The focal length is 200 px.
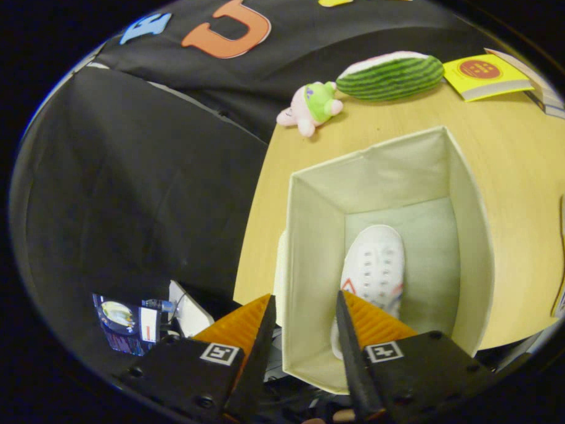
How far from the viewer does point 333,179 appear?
23.4 cm

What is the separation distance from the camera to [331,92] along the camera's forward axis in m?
0.421

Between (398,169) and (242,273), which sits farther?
(242,273)

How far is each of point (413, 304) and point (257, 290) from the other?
13.89 inches

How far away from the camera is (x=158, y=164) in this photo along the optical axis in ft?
2.346

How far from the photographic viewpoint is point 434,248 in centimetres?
20.6

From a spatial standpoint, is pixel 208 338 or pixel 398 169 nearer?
pixel 208 338

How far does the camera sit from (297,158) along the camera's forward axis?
0.544 meters

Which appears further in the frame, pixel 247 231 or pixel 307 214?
pixel 247 231

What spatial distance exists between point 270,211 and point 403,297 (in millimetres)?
395

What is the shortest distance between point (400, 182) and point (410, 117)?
0.278m

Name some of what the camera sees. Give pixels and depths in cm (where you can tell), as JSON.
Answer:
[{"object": "shoe", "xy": [375, 262]}, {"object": "open storage box", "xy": [305, 238], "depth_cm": 22.9}]

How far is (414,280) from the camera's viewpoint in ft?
0.687

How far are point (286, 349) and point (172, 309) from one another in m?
0.900

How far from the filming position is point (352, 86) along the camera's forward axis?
1.198ft

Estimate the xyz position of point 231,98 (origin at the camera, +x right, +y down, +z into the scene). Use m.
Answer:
(-0.232, -0.546, 0.685)

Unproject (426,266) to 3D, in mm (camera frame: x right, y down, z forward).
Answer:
(191, 85, 205)

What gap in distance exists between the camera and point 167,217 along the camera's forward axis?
80.7 centimetres
